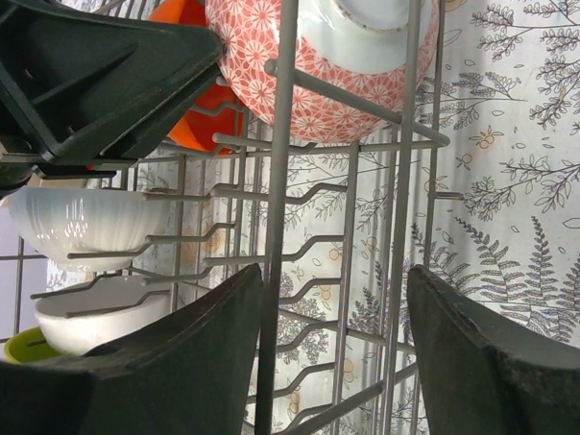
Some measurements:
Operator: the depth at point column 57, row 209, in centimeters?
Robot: 30.5 centimeters
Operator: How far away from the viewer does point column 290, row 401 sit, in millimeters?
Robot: 327 millimeters
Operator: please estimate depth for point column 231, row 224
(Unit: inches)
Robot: 15.0 inches
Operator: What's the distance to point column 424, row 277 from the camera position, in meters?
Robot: 0.120 meters
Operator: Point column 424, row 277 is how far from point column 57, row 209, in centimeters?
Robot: 27.3 centimeters
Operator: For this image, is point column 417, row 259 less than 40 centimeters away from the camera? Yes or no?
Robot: Yes
